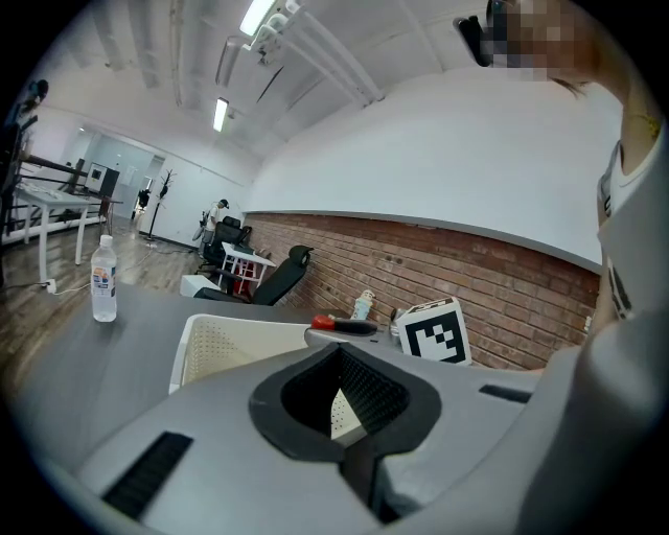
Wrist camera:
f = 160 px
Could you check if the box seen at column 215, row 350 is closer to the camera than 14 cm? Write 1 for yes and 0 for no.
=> 0
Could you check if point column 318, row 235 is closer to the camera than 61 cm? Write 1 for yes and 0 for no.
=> 0
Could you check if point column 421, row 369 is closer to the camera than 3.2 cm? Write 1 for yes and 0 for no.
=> 0
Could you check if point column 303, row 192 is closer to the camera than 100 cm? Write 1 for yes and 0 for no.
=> 0
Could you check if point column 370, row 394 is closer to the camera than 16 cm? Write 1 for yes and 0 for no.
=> 1
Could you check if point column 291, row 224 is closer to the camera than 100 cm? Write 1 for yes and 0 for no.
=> 0
